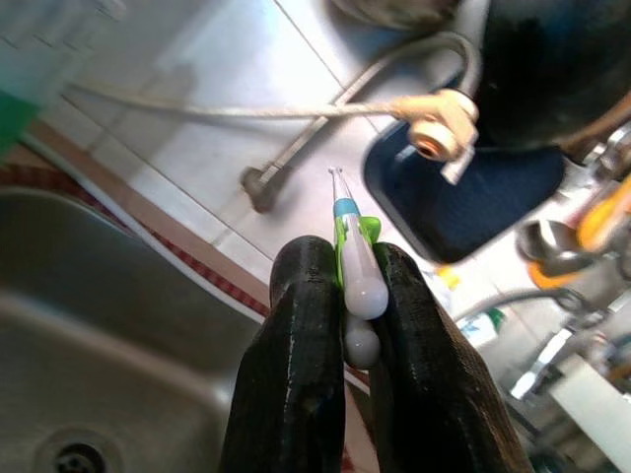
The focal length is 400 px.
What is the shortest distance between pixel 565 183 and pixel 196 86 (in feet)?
1.79

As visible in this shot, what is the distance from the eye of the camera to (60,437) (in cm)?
37.3

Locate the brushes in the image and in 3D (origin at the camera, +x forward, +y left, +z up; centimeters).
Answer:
[347, 212], at (10.8, -0.7, 0.7)

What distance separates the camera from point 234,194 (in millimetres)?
523

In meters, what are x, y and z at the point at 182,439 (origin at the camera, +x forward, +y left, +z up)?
(0.473, 0.166, -0.241)

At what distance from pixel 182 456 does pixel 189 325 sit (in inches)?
5.89

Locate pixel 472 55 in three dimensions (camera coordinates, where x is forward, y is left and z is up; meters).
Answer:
(0.404, -0.158, 0.191)

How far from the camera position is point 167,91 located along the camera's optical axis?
0.44 m

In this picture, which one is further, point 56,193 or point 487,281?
point 487,281

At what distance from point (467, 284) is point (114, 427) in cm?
60.6

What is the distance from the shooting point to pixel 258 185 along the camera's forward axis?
470mm

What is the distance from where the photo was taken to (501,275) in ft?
2.45

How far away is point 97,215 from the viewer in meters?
0.39

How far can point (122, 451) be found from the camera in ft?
1.34

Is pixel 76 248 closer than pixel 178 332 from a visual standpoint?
Yes

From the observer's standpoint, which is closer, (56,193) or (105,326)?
(56,193)

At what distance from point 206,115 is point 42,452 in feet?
1.23

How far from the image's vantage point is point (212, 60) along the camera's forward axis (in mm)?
438
